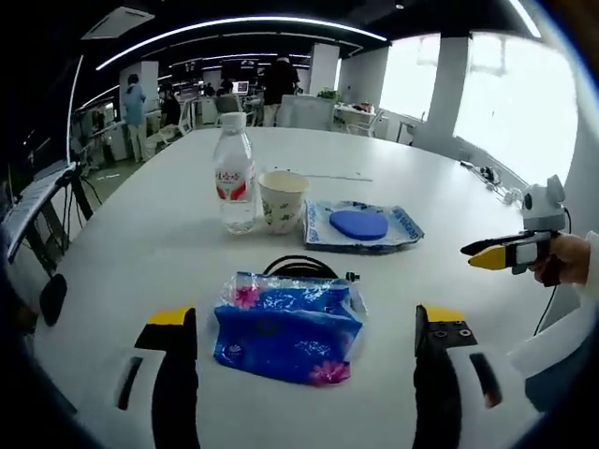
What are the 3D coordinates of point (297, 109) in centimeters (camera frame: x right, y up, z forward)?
(-7.2, 94.8, 147.2)

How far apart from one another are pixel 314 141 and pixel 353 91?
5.577 meters

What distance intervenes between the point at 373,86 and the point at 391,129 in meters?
1.622

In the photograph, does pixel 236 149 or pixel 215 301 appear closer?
pixel 215 301

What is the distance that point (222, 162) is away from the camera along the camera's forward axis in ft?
0.734

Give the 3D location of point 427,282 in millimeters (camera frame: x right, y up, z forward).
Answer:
(188, -92, 254)

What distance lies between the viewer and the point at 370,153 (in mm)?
739

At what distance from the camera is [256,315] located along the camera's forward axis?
0.522 feet

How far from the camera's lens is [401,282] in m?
0.252

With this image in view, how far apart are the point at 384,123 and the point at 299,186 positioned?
11.759ft

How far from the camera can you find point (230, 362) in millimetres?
144

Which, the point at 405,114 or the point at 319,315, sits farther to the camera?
the point at 405,114

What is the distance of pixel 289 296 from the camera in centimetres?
19.0

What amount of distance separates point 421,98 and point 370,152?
3092 millimetres

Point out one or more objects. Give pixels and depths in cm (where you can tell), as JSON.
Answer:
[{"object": "blue tissue pack", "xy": [286, 326], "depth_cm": 16.1}, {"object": "water bottle", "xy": [233, 174]}, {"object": "black cable", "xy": [299, 267]}, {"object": "table", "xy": [140, 243], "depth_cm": 24.5}, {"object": "wipes packet", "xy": [360, 225], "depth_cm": 32.7}]

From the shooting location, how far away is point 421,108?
2566mm

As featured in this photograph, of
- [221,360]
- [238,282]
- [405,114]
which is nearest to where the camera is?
[221,360]

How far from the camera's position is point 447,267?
281mm
